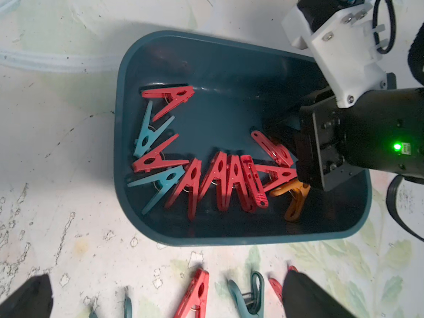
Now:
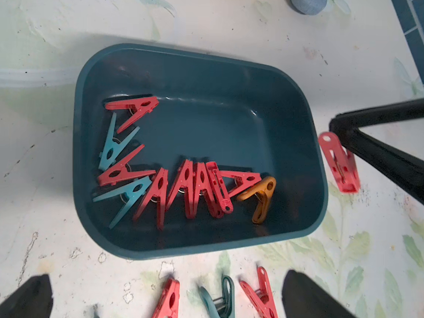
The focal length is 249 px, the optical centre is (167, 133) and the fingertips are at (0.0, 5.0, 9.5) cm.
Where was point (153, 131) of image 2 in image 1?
[187, 121]
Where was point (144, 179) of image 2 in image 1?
[177, 168]
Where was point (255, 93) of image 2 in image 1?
[293, 87]
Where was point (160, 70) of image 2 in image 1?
[197, 59]
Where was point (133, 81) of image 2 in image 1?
[170, 70]
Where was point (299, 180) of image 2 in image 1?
[339, 180]
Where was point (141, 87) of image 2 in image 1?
[178, 76]
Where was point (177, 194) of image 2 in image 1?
[210, 185]
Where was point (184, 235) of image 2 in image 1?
[215, 226]
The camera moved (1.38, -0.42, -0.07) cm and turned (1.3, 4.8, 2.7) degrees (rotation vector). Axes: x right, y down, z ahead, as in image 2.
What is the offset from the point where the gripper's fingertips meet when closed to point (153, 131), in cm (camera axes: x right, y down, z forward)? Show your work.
In image 1: (187, 121)
Lens distortion: small
Without the rotation = (187, 121) rotated by (-1.3, -4.8, -2.7) degrees = (166, 126)
Disparity in x = 166 - 153 = 13 px
Pixels from centre = 166 - 167 = -1 px
Depth = (focal length * move right - pixels from centre * move ahead) / disparity = (249 * 1.38 - (-1) * (-0.07)) / 13 = (343.62 - 0.07) / 13 = 343.55 / 13 = 26.4 cm
Right of the camera = (x - centre x) * depth / focal length = (153 - 167) * 26.4 / 249 = -1.5 cm
Down from the camera = (y - centre y) * depth / focal length = (131 - 133) * 26.4 / 249 = -0.2 cm
Offset = (right, down, depth) - fingertips = (-1.5, -0.2, 26.4) - (0.0, 5.0, 9.5) = (-1.5, -5.2, 16.9) cm
Would closing now pinch that exact spot? no
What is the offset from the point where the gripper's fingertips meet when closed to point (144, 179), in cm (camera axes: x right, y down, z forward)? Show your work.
In image 1: (177, 168)
Lens distortion: small
Without the rotation = (177, 168) rotated by (-1.3, -4.8, -2.7) degrees = (158, 174)
Disparity in x = 158 - 144 = 14 px
Pixels from centre = 158 - 167 = -9 px
Depth = (focal length * move right - pixels from centre * move ahead) / disparity = (249 * 1.38 - (-9) * (-0.07)) / 14 = (343.62 - 0.63) / 14 = 342.99 / 14 = 24.5 cm
Right of the camera ≈ -2.3 cm
Down from the camera ≈ 4.2 cm
Offset = (right, down, depth) - fingertips = (-2.3, 4.2, 24.5) - (0.0, 5.0, 9.5) = (-2.3, -0.8, 15.0) cm
Would closing now pinch that exact spot? no
